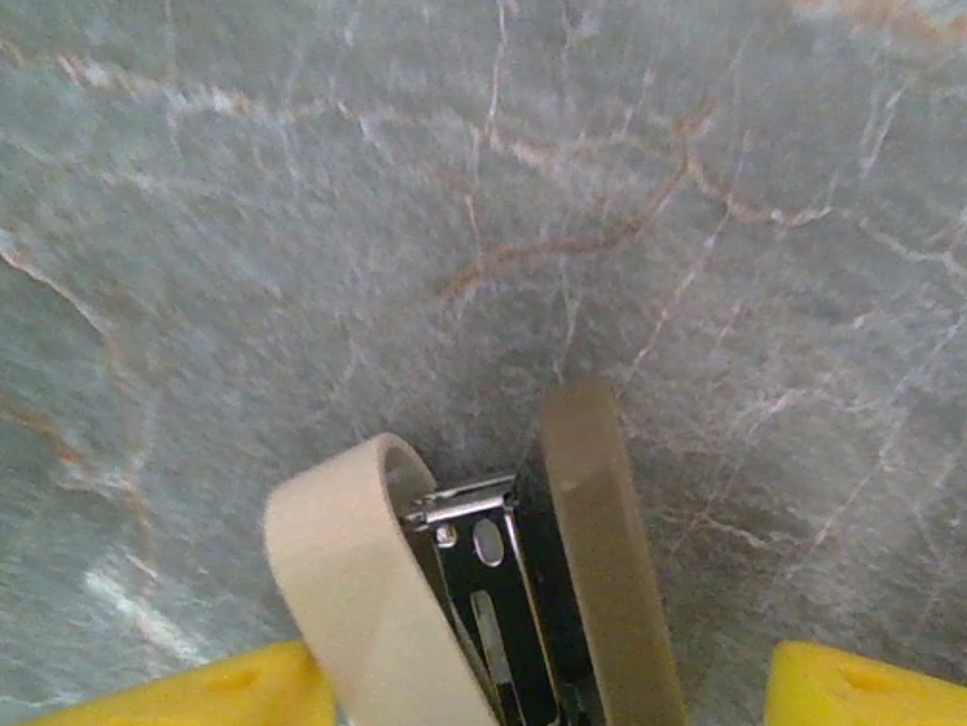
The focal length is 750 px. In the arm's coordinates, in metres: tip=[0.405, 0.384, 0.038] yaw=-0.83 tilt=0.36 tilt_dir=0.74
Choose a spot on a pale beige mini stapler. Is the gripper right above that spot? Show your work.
Pale beige mini stapler: pixel (504, 652)
Going straight down, the gripper lands at: (552, 677)
Offset right in the image: about -0.006 m
Offset up in the image: about 0.007 m
Image right, in the arm's axes = (cos(yaw), sin(yaw)) = (cos(-0.83), sin(-0.83)) = (0.675, -0.738)
Image up, in the arm's axes = (-sin(yaw), cos(yaw)) = (0.738, 0.675)
Move = offset right * image right + offset up * image up = -0.006 * (0.675, -0.738) + 0.007 * (0.738, 0.675) = (0.001, 0.009) m
Goal = tip + move = (0.405, 0.384) + (0.001, 0.009) = (0.406, 0.393) m
Distance to move = sqrt(0.001^2 + 0.009^2) = 0.009 m
Lined up (within 0.02 m)? 0.009 < 0.02, so yes
